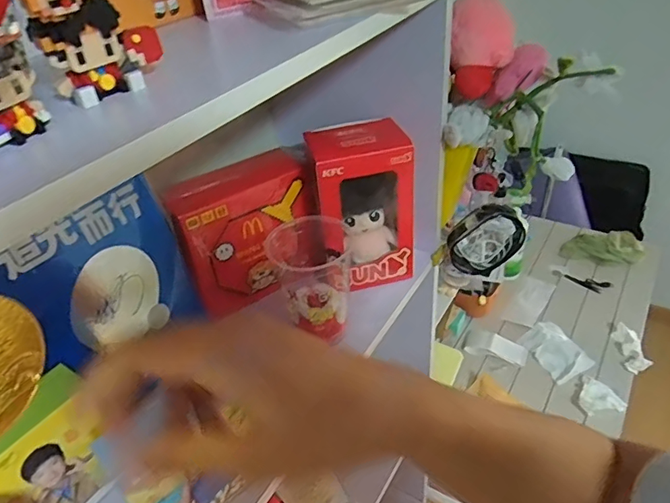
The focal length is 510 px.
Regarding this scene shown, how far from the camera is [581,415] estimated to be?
3.006ft

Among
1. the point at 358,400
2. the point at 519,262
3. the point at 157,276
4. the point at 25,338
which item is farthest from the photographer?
the point at 519,262

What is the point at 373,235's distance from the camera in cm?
58.8

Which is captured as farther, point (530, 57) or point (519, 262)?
point (519, 262)

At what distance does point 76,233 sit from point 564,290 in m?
1.08

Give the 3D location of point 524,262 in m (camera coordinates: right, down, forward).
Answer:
(0.456, 0.027, 1.215)

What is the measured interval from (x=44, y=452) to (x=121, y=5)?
0.34 meters

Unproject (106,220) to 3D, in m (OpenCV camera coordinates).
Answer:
(-0.204, -0.027, 0.451)

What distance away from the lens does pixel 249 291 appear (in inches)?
23.43

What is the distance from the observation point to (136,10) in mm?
376

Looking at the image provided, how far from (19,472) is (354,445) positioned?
0.919ft

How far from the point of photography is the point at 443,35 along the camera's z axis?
0.50 m

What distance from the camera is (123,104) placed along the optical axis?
0.28m

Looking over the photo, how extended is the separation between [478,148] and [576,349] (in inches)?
25.67

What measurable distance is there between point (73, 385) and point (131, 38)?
0.27 metres

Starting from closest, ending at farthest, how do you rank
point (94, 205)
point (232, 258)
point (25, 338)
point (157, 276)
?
point (25, 338) < point (94, 205) < point (157, 276) < point (232, 258)

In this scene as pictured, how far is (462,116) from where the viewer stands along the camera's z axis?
559 mm

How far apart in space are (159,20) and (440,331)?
0.80 metres

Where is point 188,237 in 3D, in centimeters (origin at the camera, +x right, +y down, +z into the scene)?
(-15.0, -1.4, 51.6)

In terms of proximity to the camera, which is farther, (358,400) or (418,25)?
(418,25)

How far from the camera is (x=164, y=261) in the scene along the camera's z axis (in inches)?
19.74

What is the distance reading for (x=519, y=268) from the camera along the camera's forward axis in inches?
47.60

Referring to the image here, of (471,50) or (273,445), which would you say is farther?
(471,50)
